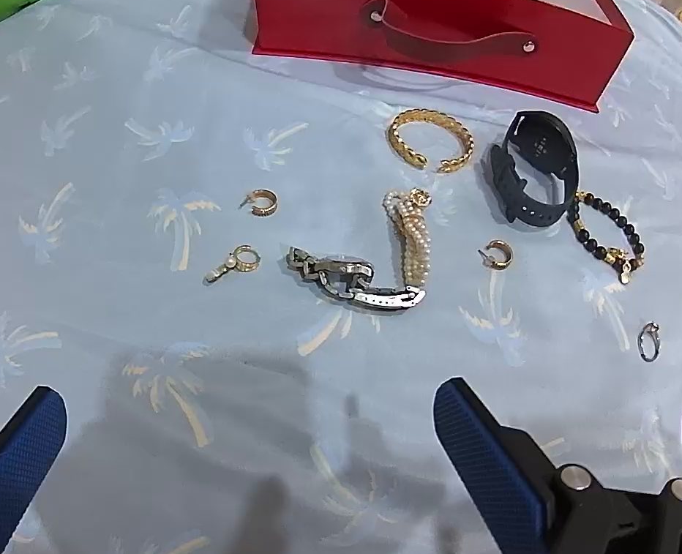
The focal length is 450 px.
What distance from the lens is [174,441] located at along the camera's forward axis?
0.179 metres

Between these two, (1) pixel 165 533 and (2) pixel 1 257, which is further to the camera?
(2) pixel 1 257

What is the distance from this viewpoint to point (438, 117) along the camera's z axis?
1.012ft

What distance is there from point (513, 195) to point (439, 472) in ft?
0.546

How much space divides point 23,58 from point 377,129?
348 mm

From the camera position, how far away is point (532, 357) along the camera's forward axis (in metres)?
0.224

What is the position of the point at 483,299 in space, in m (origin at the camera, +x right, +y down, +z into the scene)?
(0.078, 0.013, 0.239)

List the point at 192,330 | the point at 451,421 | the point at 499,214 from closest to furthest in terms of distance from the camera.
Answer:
the point at 451,421
the point at 192,330
the point at 499,214

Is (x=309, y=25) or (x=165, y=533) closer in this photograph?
(x=165, y=533)

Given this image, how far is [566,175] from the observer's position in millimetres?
279

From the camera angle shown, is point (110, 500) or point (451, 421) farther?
point (110, 500)

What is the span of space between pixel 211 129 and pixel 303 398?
0.188m

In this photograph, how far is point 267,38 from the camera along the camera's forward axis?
330 mm

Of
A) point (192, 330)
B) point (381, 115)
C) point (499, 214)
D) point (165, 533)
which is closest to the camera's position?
point (165, 533)

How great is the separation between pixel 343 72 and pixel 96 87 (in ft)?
0.656

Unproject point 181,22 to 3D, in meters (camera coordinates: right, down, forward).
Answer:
(-0.142, -0.244, 0.360)

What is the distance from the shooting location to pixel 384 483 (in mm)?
184

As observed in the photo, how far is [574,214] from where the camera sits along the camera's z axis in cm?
27.7

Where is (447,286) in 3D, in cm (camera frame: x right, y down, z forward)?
(5.8, 0.5, 24.0)

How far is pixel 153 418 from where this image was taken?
0.183 m

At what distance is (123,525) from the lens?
0.156 m

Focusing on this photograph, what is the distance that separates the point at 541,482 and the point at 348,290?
158mm

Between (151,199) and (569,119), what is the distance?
345 millimetres
